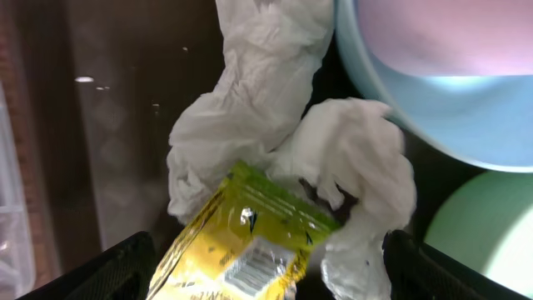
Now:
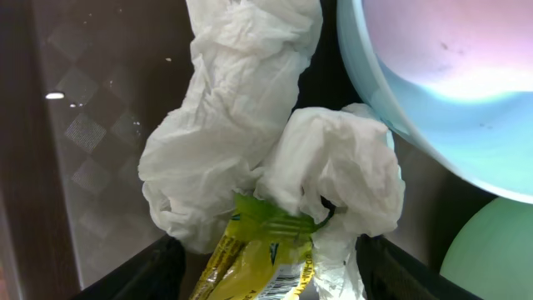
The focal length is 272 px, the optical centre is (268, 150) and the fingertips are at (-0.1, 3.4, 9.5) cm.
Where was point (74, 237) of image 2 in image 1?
[99, 202]
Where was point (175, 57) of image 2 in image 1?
[190, 47]
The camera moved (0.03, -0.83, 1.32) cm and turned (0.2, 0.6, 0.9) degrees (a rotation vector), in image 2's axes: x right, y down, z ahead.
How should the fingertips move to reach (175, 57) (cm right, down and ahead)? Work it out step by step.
Same point in image 1: (190, 47)
Lens distortion: small, but there's too little parallax to triangulate reliably
Depth ≈ 10.6 cm
Right of the camera = (x - centre x) * depth / focal length = (175 - 268) * 10.6 / 272 = -3.6 cm
Down from the camera = (y - centre y) * depth / focal length = (57 - 150) * 10.6 / 272 = -3.6 cm
Offset = (right, down, depth) - fingertips = (-3.6, -3.6, 10.6) - (-0.1, 3.4, 9.5) = (-3.5, -7.0, 1.1) cm
Between the fingers? no
